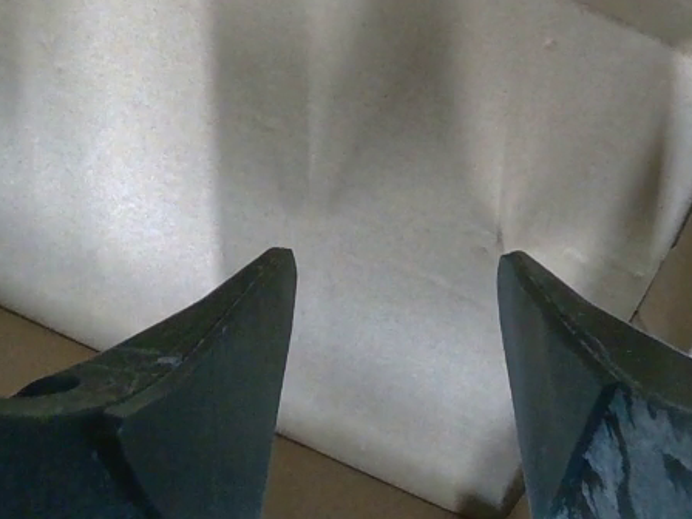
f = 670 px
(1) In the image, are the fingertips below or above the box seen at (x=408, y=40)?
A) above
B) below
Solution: B
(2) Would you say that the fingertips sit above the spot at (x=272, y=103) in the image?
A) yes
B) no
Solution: B
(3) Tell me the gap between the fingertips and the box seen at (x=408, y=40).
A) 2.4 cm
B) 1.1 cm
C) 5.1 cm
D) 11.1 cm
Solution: C
